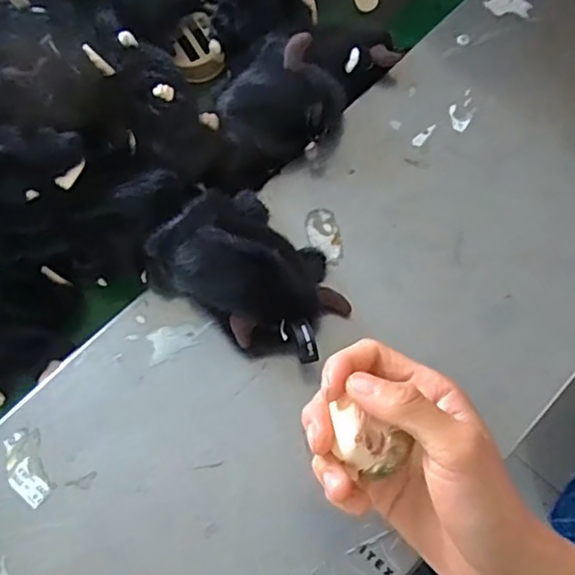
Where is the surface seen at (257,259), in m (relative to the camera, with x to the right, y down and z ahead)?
(-0.018, -0.016, 0.354)

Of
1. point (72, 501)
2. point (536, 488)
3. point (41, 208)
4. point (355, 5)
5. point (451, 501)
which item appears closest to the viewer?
point (451, 501)

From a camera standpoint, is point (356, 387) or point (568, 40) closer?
point (356, 387)

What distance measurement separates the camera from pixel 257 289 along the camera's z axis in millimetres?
357

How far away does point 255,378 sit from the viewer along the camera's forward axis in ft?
1.229

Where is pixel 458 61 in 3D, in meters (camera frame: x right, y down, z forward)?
(0.132, -0.174, 0.456)

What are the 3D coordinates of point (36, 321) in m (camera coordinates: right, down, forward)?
(-0.169, 0.023, 0.397)

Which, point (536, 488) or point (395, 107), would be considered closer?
point (395, 107)

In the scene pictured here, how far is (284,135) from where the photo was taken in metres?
0.414

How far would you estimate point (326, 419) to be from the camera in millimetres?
298

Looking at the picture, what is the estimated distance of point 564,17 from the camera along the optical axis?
1.518 feet

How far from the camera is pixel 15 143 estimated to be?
1.169 feet

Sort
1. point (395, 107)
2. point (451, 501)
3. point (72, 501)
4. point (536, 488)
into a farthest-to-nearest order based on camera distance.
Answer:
1. point (536, 488)
2. point (395, 107)
3. point (72, 501)
4. point (451, 501)

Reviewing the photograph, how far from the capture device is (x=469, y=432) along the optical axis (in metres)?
0.276

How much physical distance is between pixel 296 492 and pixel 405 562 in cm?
7.2

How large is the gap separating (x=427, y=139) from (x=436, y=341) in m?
0.151

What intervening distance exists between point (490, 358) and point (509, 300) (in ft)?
0.135

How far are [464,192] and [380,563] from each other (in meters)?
0.249

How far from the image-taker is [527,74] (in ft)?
1.490

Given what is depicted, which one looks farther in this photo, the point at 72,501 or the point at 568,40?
the point at 568,40

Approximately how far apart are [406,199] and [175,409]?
21.1 cm

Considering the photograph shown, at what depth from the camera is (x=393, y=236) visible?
16.01 inches

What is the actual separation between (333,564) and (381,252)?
197 millimetres
